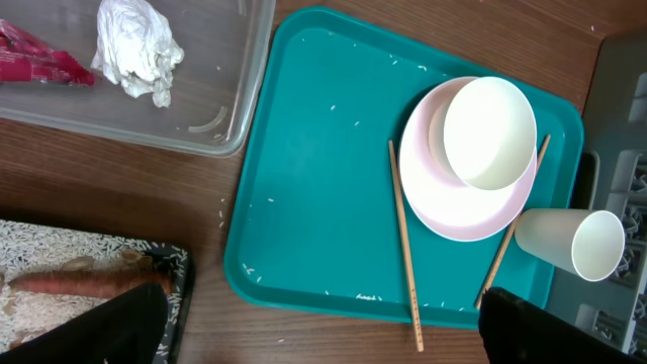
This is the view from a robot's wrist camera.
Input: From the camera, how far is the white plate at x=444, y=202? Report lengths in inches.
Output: 15.1 inches.
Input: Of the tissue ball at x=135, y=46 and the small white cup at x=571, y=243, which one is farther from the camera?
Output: The small white cup.
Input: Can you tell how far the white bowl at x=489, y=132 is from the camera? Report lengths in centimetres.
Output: 38.6 centimetres.
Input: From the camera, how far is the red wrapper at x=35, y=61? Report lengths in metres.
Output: 0.247 metres.
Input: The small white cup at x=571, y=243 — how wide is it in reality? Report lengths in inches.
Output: 2.7 inches.
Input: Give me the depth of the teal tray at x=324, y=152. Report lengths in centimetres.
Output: 34.6 centimetres.
